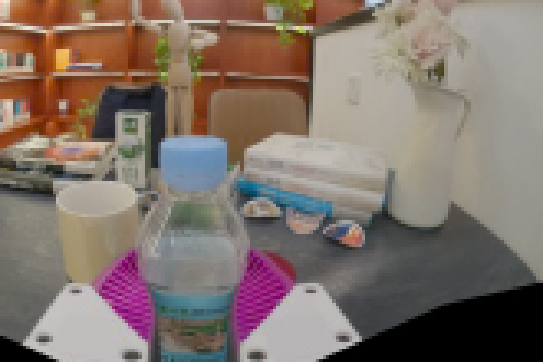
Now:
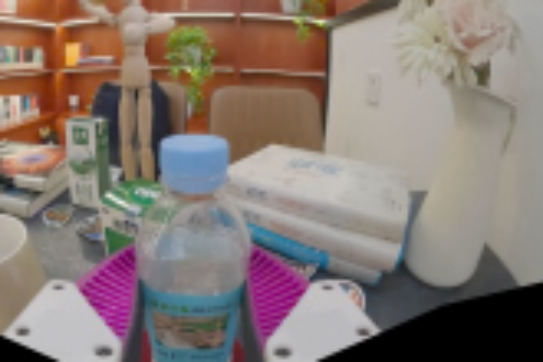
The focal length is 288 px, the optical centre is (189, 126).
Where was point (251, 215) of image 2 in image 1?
[273, 180]
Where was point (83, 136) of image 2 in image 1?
[133, 126]
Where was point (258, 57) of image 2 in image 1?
[242, 63]
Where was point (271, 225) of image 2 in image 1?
[288, 186]
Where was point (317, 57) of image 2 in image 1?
[298, 62]
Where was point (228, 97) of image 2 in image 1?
[225, 98]
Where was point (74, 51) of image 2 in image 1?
[64, 56]
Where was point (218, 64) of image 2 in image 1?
[204, 69]
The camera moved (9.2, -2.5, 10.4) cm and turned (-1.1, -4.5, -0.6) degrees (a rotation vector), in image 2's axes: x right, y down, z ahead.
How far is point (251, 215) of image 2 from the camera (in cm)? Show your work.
In image 1: (273, 180)
Lens distortion: small
Corrected for the turn = (273, 180) rotated by (1.1, 4.5, 0.6) degrees = (297, 177)
Disparity in x = 297 - 251 = 46 px
Pixels from centre = 297 - 189 = 108 px
Depth = (focal length * move right - pixels from centre * move ahead) / disparity = (288 * 9.2 - 108 * 10.4) / 46 = (2649.6 - 1123.2) / 46 = 1526.4 / 46 = 33.2 cm
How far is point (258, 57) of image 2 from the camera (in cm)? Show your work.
In image 1: (242, 63)
Lens distortion: small
Corrected for the turn = (242, 63) rotated by (1.1, 4.5, 0.6) degrees = (267, 57)
Disparity in x = 267 - 258 = 9 px, too small to triangulate
Depth by eye ~ 225.0 cm
